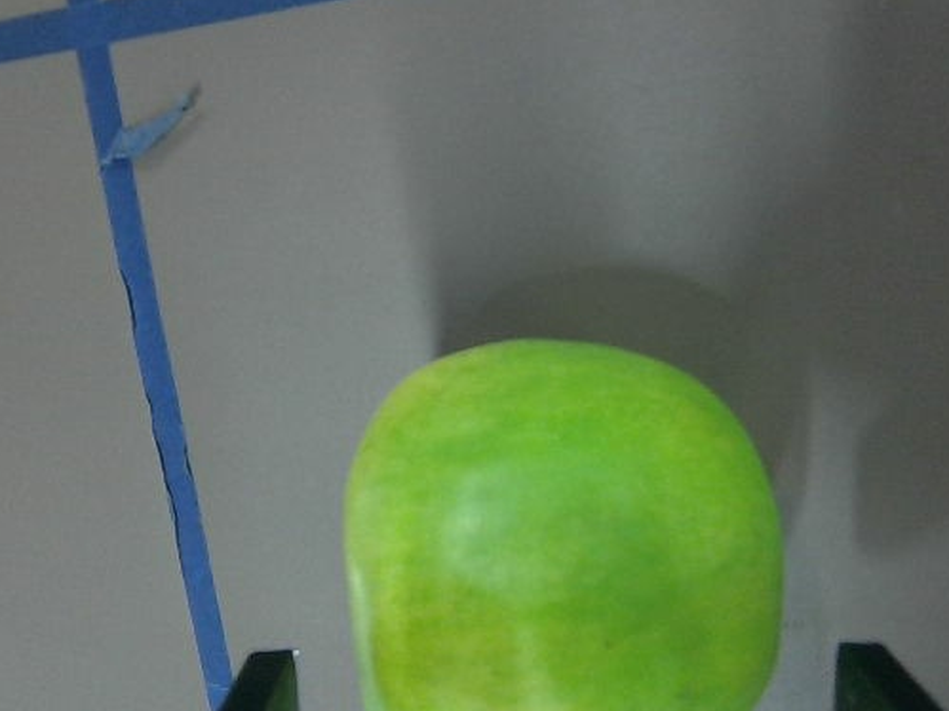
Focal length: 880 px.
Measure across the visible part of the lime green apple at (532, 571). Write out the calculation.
Actual size ≈ 6.9 cm
Endpoints: (348, 571), (780, 571)
Size in pixels = 780 − 348 = 432 px
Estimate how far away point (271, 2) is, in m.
0.194
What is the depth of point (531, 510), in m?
0.127
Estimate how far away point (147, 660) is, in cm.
25.4
